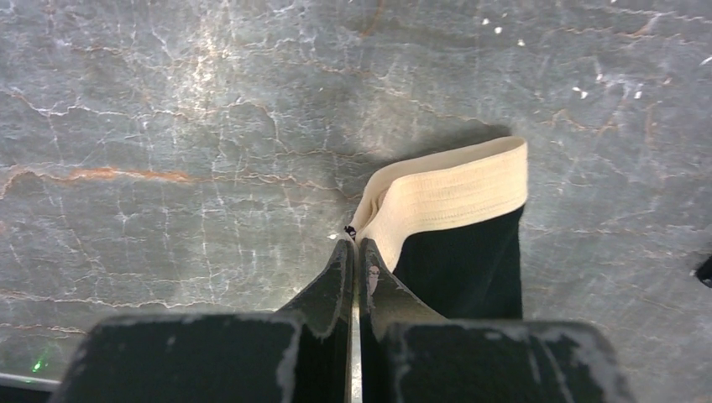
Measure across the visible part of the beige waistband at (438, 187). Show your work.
Real span ≈ 4.1 cm
Edge pixels: (423, 157), (458, 226)
Span in the image = √((458 - 423)² + (226 - 157)²) = 77 px
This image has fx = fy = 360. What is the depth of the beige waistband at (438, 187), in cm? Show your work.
Depth = focal length · real span / span in the image = 360 · 4.1 / 77 = 19.2 cm
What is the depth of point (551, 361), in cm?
3.1
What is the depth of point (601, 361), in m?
0.03
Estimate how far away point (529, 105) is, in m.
0.18
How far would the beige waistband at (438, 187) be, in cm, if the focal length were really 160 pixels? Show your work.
Depth = focal length · real span / span in the image = 160 · 4.1 / 77 = 8.5 cm
